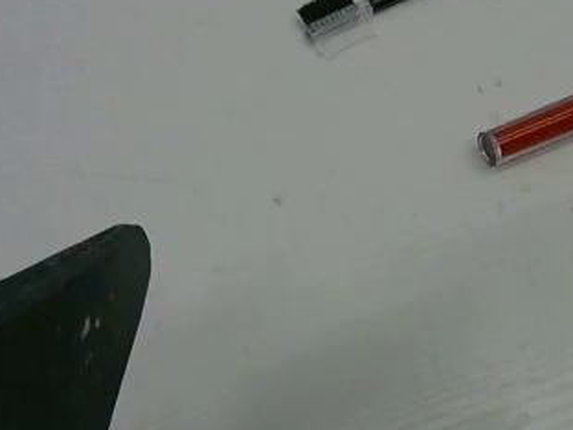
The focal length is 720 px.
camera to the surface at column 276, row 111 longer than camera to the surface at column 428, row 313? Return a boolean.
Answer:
true
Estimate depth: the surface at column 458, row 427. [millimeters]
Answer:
The depth is 206 mm.
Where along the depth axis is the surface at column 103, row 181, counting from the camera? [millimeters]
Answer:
That's 260 mm.
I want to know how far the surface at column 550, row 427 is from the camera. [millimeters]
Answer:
The surface at column 550, row 427 sits about 202 mm away.
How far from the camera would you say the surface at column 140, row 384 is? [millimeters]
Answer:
It's 224 mm away.
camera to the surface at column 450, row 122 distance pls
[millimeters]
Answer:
255 mm, roughly.
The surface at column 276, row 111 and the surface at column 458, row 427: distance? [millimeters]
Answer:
About 127 mm apart.
